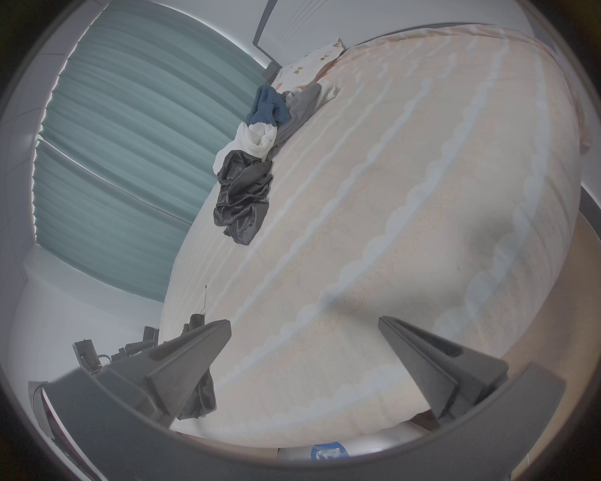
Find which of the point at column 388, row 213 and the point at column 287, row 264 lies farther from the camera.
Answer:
point at column 287, row 264
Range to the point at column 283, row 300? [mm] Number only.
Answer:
176
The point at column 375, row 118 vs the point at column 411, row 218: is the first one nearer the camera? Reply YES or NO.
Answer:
NO
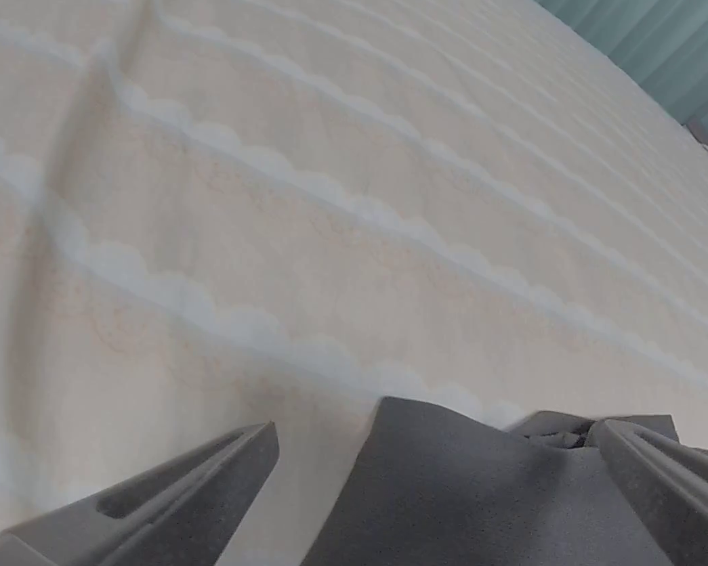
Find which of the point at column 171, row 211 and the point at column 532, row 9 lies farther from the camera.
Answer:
point at column 532, row 9
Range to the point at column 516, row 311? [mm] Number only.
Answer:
175
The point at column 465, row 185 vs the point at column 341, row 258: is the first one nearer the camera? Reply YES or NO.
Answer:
NO
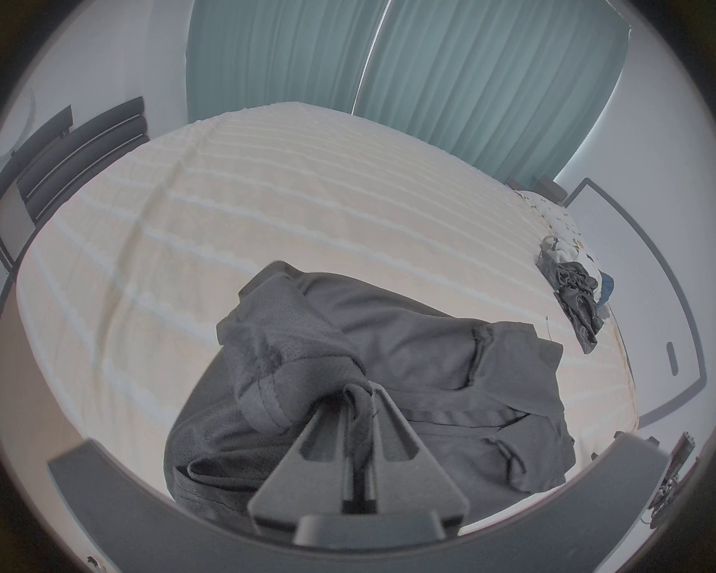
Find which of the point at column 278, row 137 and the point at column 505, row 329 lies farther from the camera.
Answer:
point at column 278, row 137
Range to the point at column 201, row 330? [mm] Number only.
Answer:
138
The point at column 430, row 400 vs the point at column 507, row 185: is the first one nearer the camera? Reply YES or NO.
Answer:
YES
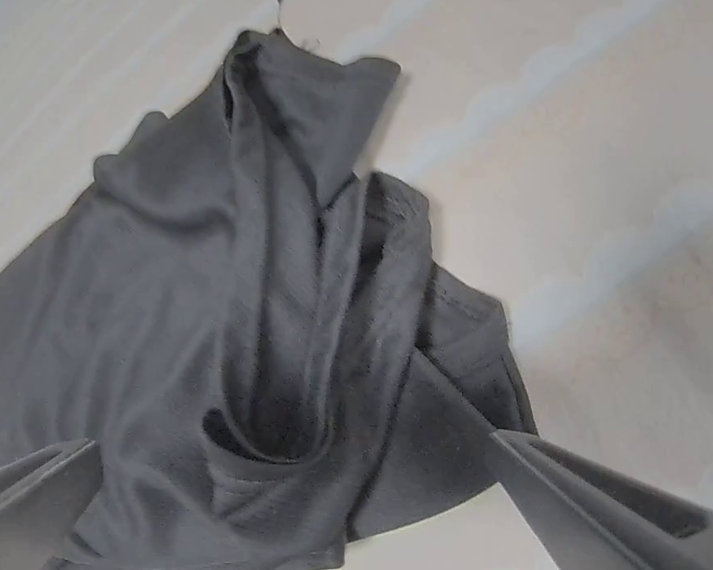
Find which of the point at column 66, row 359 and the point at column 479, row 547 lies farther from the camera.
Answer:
point at column 66, row 359
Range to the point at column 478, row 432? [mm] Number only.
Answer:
126
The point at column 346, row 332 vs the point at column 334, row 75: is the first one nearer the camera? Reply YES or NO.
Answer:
YES
